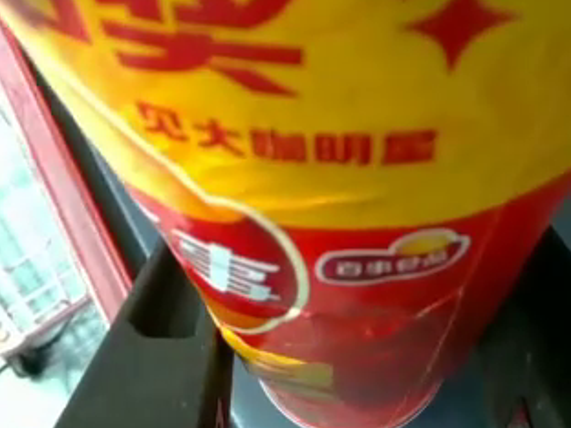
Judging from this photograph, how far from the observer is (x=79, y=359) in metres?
1.156

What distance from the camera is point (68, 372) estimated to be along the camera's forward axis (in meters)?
1.147

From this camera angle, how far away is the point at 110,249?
0.859ft

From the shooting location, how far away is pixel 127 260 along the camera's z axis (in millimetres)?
260

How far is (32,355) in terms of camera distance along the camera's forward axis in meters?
1.162

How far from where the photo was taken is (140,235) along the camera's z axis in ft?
0.845

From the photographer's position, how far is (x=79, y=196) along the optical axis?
27.3cm

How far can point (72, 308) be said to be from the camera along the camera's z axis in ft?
3.848

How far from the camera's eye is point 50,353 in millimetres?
1163
